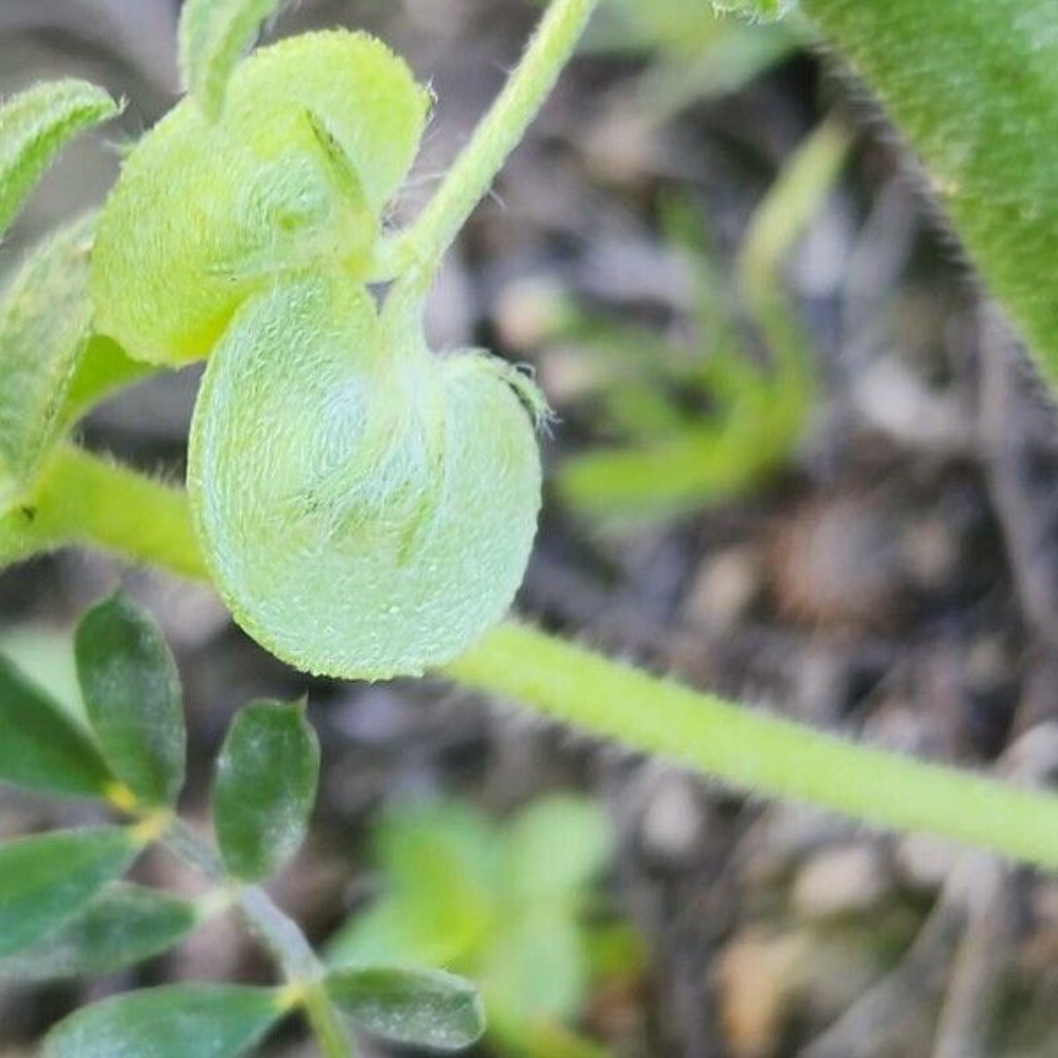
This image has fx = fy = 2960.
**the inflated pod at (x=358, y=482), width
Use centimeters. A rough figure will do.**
1 centimetre.

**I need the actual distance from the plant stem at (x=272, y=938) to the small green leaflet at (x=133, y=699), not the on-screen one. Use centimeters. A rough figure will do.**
1 centimetre.

